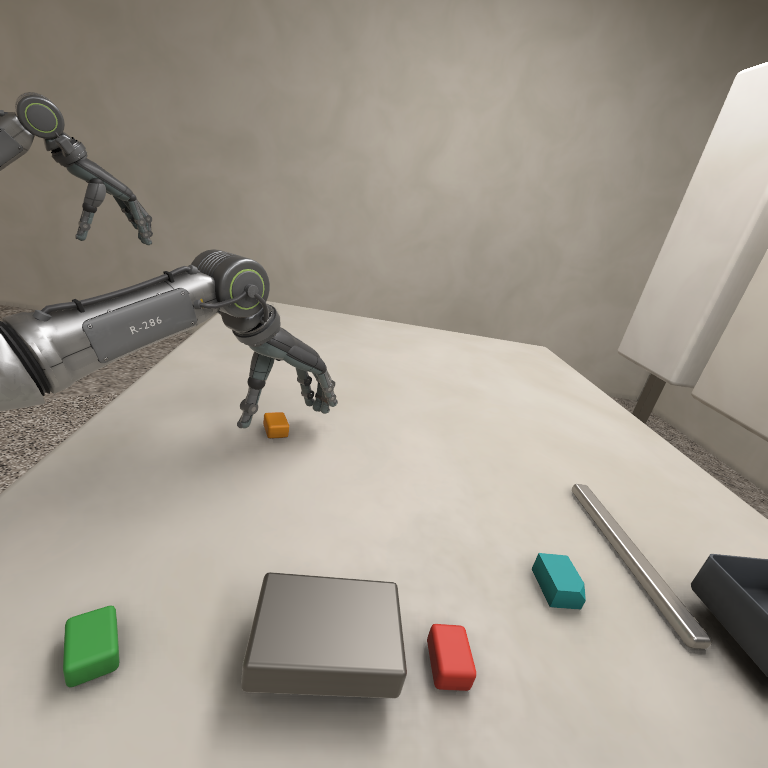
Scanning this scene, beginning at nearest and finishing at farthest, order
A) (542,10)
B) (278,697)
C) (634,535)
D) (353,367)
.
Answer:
(278,697), (634,535), (353,367), (542,10)

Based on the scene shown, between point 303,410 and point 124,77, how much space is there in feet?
9.693

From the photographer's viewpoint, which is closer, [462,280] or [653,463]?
[653,463]

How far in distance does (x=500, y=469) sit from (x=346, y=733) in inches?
19.26

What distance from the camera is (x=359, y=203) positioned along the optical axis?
290.1 centimetres

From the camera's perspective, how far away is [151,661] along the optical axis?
354 millimetres

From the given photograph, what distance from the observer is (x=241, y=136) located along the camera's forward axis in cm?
269.4

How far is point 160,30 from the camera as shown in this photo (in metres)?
2.451

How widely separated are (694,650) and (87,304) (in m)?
0.737

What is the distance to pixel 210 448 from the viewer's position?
640 mm

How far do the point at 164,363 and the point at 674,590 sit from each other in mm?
966

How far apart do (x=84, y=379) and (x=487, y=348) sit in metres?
2.178

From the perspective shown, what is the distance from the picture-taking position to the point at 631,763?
1.152 ft

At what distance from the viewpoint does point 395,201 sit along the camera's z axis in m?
2.911

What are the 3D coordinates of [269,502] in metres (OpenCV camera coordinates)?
(-0.154, 0.159, 0.557)

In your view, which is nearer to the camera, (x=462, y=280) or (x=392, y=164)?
(x=392, y=164)

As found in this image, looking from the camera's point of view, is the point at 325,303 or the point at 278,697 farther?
the point at 325,303

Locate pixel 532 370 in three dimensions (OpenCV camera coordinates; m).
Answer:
(0.472, -0.043, 1.316)

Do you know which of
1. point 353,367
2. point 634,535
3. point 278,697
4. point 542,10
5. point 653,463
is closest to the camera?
point 278,697

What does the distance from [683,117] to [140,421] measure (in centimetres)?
374.0

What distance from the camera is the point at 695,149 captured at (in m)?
2.898

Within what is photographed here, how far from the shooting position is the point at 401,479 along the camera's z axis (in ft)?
2.160

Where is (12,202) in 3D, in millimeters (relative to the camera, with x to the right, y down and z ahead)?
(-2480, -1212, 2763)
